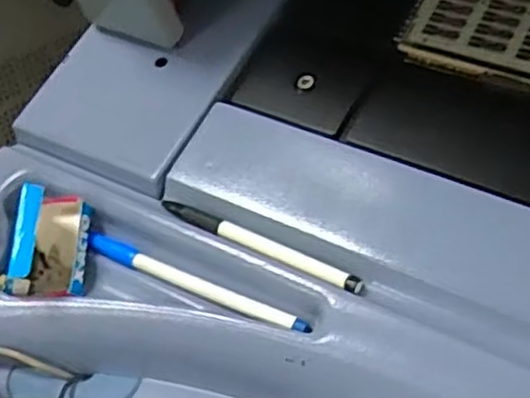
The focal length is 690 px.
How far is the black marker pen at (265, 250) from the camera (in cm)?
39.4
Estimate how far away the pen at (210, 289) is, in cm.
39.5
